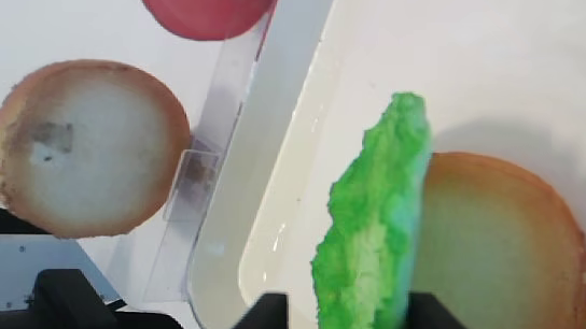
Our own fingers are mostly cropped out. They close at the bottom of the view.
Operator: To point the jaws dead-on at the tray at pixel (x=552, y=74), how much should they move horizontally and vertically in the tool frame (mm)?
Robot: right 71; up 48
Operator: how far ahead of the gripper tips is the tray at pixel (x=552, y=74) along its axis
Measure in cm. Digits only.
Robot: 8.2
